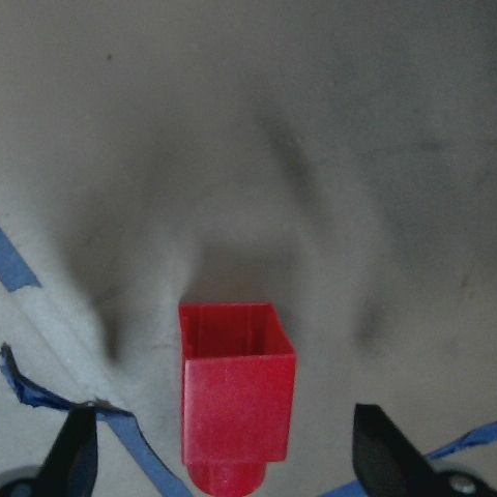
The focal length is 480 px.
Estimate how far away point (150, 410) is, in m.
0.170
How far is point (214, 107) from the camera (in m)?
0.135
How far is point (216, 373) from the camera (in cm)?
12.8
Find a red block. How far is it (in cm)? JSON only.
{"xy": [223, 330], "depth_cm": 14.7}
